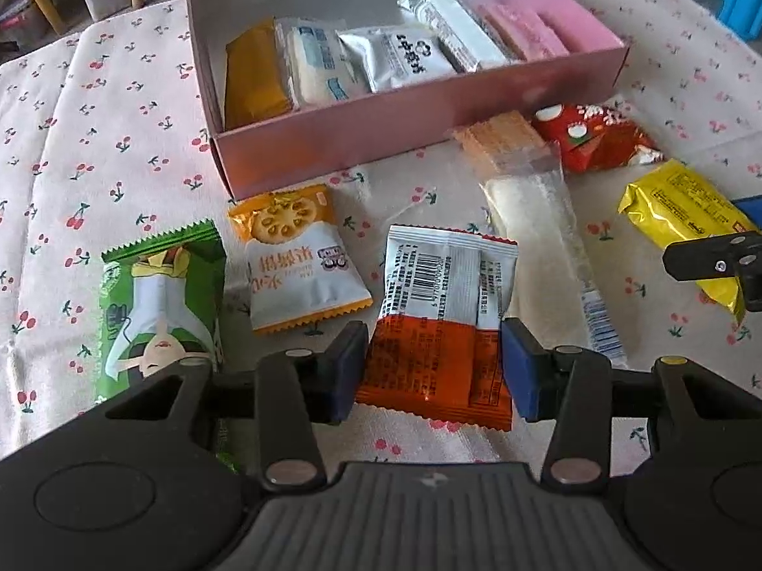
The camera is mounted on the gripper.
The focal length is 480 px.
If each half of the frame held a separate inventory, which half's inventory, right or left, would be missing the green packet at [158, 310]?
right
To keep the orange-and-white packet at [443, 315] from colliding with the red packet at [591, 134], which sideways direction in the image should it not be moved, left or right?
right
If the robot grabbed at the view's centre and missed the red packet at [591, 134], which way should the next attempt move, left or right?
right
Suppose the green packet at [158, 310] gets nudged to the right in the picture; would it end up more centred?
yes
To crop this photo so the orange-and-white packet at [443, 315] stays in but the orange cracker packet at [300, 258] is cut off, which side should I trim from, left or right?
left
